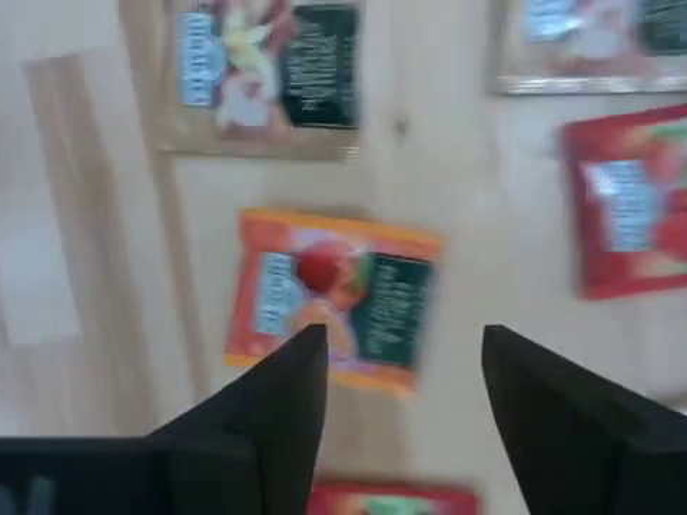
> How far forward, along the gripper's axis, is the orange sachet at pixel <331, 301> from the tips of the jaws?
2.6 inches
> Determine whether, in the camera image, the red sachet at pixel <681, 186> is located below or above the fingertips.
above
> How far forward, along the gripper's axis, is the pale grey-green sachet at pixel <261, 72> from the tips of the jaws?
3.5 inches
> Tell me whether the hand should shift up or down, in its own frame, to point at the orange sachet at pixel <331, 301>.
down
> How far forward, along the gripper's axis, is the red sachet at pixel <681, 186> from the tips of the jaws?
2.5 inches
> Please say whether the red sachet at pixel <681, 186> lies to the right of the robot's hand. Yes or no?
yes
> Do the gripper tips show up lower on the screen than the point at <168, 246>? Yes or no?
yes
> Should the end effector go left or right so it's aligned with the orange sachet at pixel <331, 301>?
left
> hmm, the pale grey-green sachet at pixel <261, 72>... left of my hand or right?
left
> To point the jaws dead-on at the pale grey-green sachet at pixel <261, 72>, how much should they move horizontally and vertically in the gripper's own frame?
1.9 inches to the left / 2.4 inches up
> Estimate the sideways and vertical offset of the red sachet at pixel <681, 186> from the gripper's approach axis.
4.0 inches to the right / 0.9 inches up
